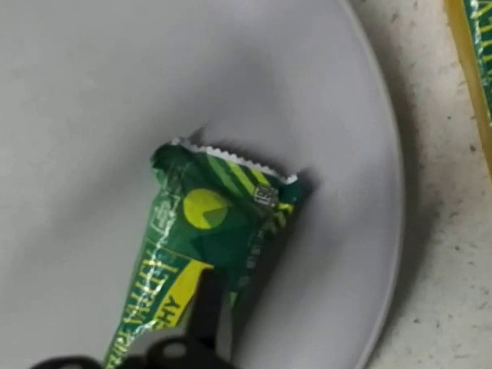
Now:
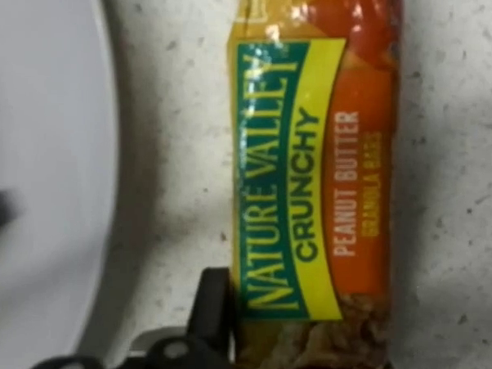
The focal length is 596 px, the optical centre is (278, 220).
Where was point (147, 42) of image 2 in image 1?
[375, 22]
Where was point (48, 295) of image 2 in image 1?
[360, 232]
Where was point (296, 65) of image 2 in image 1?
out of view
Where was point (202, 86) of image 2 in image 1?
[425, 39]
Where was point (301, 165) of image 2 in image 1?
out of view
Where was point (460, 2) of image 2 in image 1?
out of view
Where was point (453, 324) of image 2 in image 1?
out of view
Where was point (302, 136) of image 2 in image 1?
out of view
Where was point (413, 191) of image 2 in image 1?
out of view
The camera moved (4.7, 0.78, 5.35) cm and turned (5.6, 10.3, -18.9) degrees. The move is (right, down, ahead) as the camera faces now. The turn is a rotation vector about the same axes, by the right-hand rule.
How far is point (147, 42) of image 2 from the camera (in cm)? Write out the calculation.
In image 1: (375, 22)
Lens distortion: small
With the camera's turn undone = (375, 22) rotated by (-5.6, -10.3, 18.9) degrees = (315, 110)
Disparity in x = 315 − 147 = 168 px
Pixels from centre = 315 − 278 = 37 px
Depth = (focal length × move right − pixels from centre × move ahead) / disparity = (596 × 4.7 − 37 × 5.35) / 168 = (2801.2 − 197.95) / 168 = 2603.25 / 168 = 15.5 cm
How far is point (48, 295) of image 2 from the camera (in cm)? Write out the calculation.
In image 1: (360, 232)
Lens distortion: small
With the camera's turn undone = (360, 232) rotated by (-5.6, -10.3, 18.9) degrees = (237, 298)
Disparity in x = 237 − 48 = 189 px
Pixels from centre = 237 − 278 = -41 px
Depth = (focal length × move right − pixels from centre × move ahead) / disparity = (596 × 4.7 − (-41) × 5.35) / 189 = (2801.2 − (-219.35)) / 189 = 3020.55 / 189 = 16.0 cm
